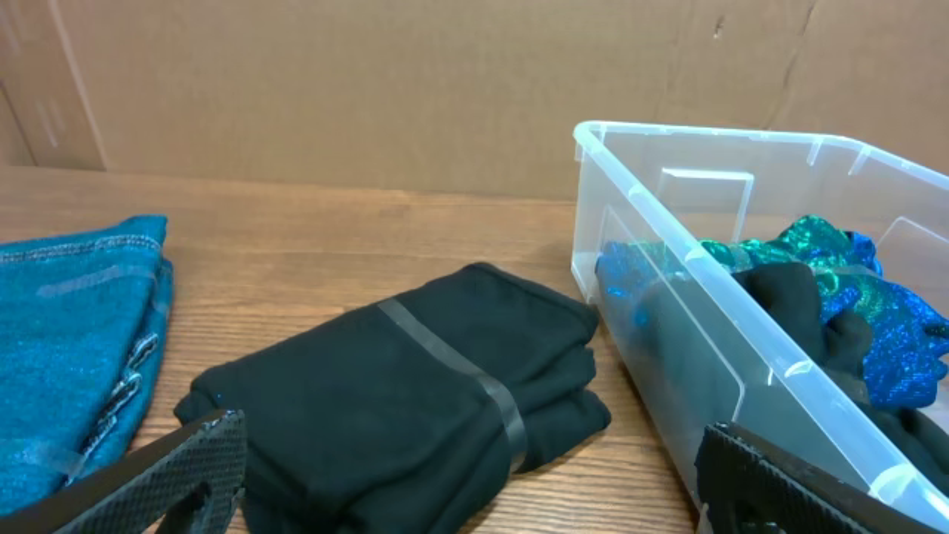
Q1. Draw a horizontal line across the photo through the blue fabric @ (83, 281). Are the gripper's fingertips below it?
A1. Yes.

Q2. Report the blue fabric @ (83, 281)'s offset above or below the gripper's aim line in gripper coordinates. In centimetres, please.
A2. The TCP, moving up or down in the end effector's frame to center on the blue fabric @ (83, 281), needs to go 7.9 centimetres down.

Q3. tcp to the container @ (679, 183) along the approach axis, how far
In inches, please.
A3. 14.6 inches along the approach axis.

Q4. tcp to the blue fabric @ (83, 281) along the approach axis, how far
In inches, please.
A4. 8.5 inches along the approach axis.

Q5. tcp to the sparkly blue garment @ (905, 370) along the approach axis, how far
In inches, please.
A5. 7.0 inches along the approach axis.

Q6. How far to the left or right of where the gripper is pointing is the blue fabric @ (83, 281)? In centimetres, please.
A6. Maybe 26.8 centimetres to the left.

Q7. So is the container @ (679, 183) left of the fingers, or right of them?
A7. The answer is right.

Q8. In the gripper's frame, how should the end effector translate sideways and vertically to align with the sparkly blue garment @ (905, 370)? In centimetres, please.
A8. It's 27.7 centimetres to the right and 12.1 centimetres down.

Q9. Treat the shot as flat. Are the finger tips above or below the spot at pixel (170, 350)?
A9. The finger tips appear below the spot at pixel (170, 350) in the shot.

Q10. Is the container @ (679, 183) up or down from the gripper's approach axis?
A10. In the gripper's frame, the vertical direction toward the container @ (679, 183) is down.

